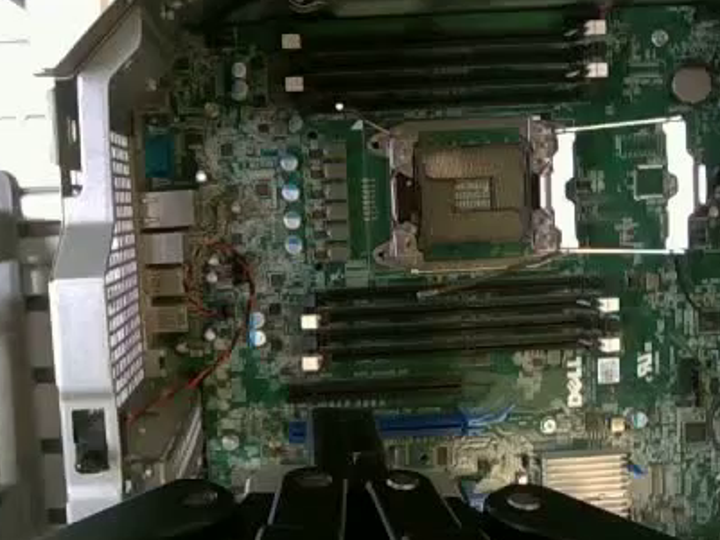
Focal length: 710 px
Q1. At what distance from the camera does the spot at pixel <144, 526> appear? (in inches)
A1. about 3.7 inches

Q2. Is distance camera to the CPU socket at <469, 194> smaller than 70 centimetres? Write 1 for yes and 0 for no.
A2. 1

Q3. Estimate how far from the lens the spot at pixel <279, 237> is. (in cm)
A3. about 35.5 centimetres

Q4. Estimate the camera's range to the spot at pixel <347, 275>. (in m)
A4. about 0.360 metres

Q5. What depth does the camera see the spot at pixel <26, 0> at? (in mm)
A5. about 197 millimetres

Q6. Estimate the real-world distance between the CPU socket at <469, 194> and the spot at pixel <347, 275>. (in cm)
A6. about 7.3 centimetres

